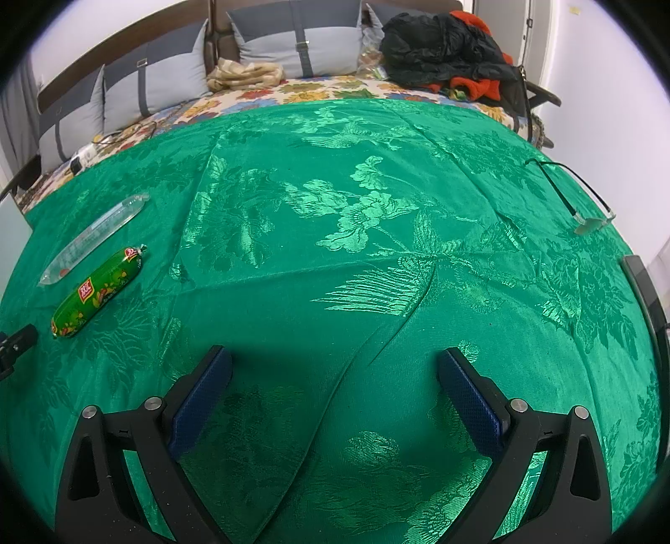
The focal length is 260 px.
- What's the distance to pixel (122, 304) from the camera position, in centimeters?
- Depth: 12.5 cm.
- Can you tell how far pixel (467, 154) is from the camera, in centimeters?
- Close to 22.4 cm.
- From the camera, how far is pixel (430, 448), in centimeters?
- Depth: 8.2 cm.
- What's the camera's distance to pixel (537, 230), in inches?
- 6.2 in or so.
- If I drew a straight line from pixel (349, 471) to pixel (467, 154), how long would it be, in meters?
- About 0.289 m.
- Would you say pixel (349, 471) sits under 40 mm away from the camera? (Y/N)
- N.
